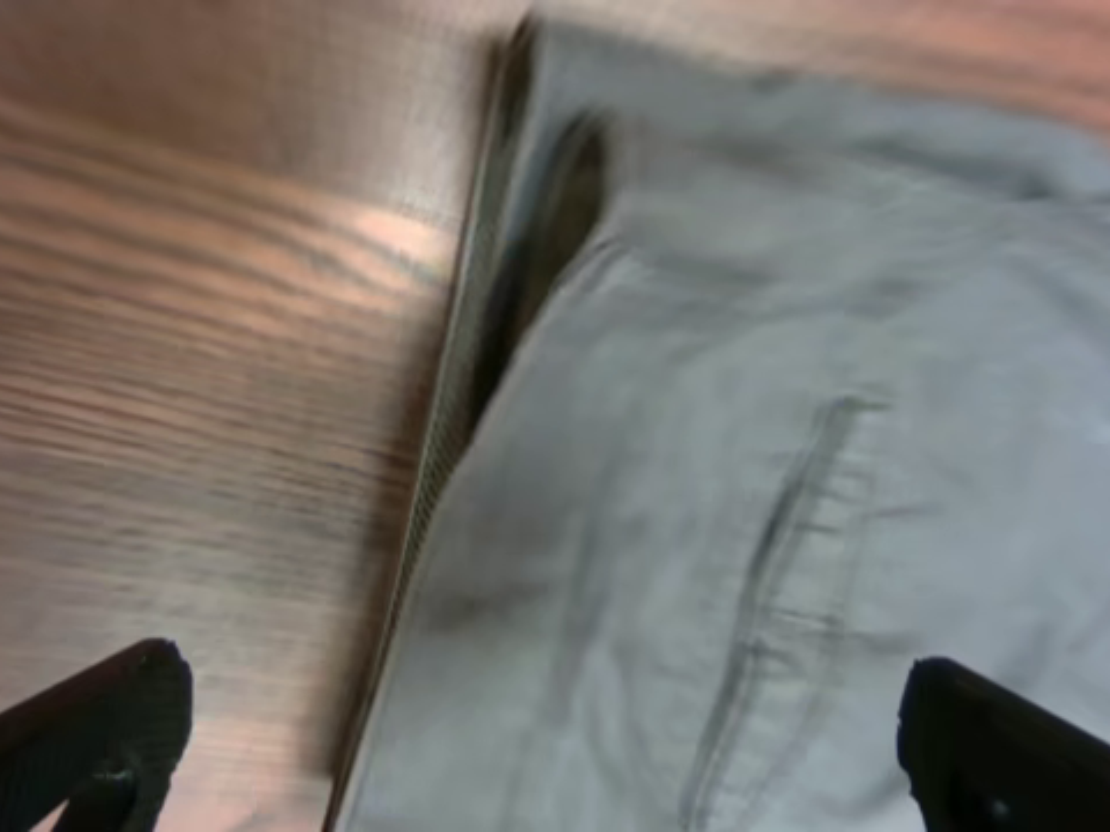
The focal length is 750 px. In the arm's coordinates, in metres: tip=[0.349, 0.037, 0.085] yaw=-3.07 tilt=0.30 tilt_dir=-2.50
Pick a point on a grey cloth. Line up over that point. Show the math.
Grey cloth: pixel (884, 426)
Going straight down, the gripper lands at: (445, 442)
Error right in the picture: about 0.127 m
Error up in the picture: about -0.004 m
Picture right, in the arm's axes = (cos(yaw), sin(yaw)) = (cos(-3.07), sin(-3.07)) = (-0.997, -0.072)
Picture up, in the arm's axes = (-sin(yaw), cos(yaw)) = (0.072, -0.997)
Move = error right * picture right + error up * picture up = 0.127 * (-0.997, -0.072) + (-0.004) * (0.072, -0.997) = (-0.127, -0.005) m
Target = tip + move = (0.349, 0.037) + (-0.127, -0.005) = (0.222, 0.032) m
Distance to move = sqrt((-0.127)^2 + (-0.005)^2) = 0.127 m
Already lined up (within 0.02 m)? 0.127 >= 0.02, so no
